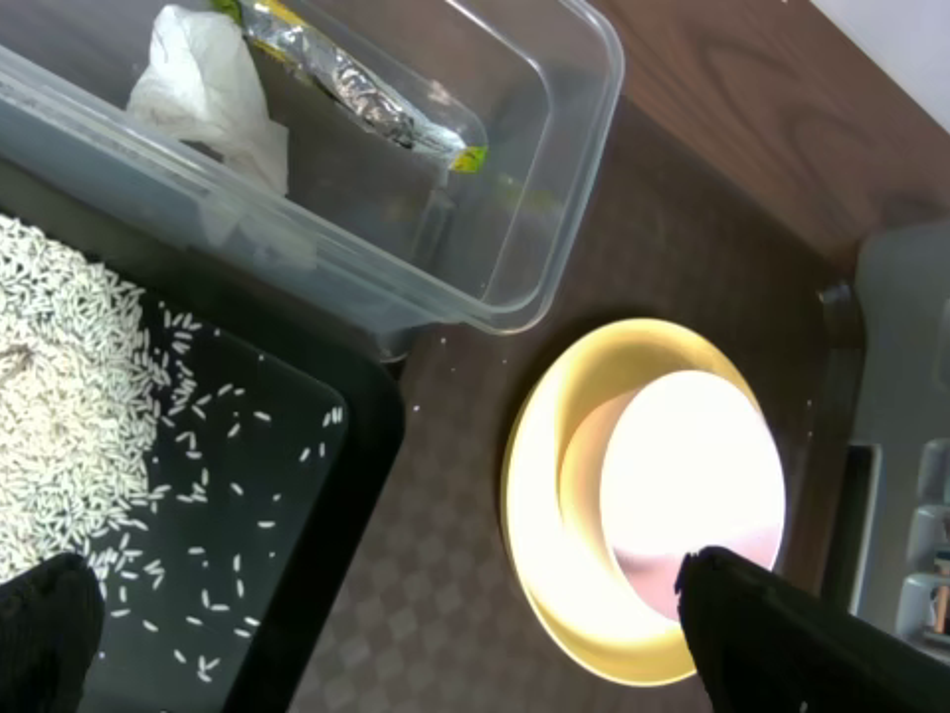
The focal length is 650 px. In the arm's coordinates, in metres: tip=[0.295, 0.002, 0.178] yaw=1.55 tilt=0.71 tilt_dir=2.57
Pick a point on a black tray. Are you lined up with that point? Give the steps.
Black tray: at (303, 375)
Where the gripper would land if lowered vertically: (195, 493)
Offset right in the picture: about 0.043 m
Offset up in the picture: about 0.051 m
Picture right, in the arm's axes = (cos(yaw), sin(yaw)) = (cos(1.55), sin(1.55)) = (0.021, 1.000)
Picture up, in the arm's axes = (-sin(yaw), cos(yaw)) = (-1.000, 0.021)
Move = offset right * picture right + offset up * picture up = 0.043 * (0.021, 1.000) + 0.051 * (-1.000, 0.021) = (-0.050, 0.044) m
Target = tip + move = (0.295, 0.002) + (-0.050, 0.044) = (0.245, 0.046) m
Distance to move = sqrt((-0.050)^2 + 0.044^2) = 0.067 m
Lined up (within 0.02 m)? 0.067 >= 0.02, so no
